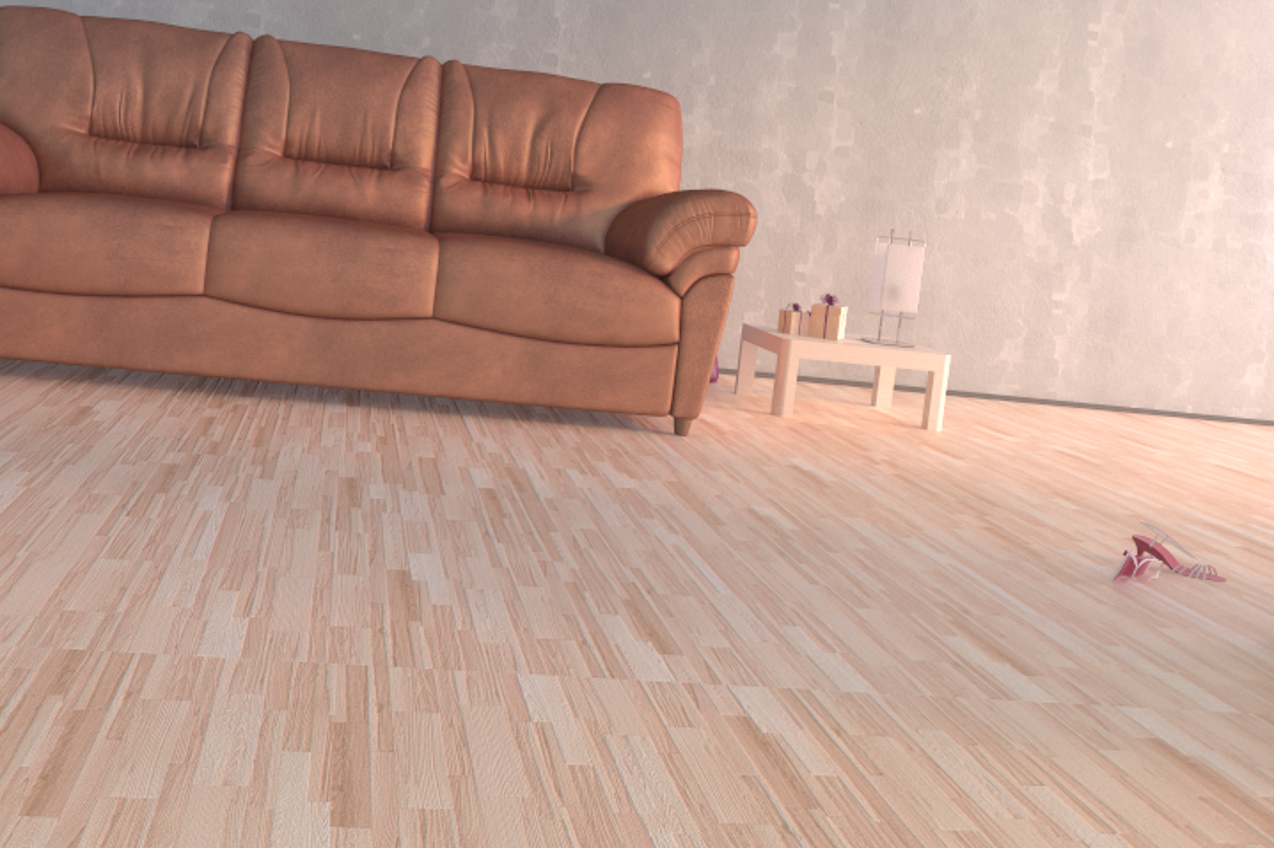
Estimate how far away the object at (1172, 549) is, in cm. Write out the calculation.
Edge pixels: (1136, 533), (1221, 581)
Real size: about 19.0 cm
Size in the image = sqrt((1221 - 1136)^2 + (581 - 533)^2) = 98 px
Focal length: about 1570 px
Depth = focal length * real size / size in the image = 1570 * 19.0 / 98 = 304.4 cm
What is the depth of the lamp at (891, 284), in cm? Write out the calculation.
Edge pixels: (894, 235), (881, 342)
Real size: about 34.9 cm
Size in the image = sqrt((894 - 881)^2 + (342 - 235)^2) = 108 px
Depth = focal length * real size / size in the image = 1570 * 34.9 / 108 = 507.3 cm
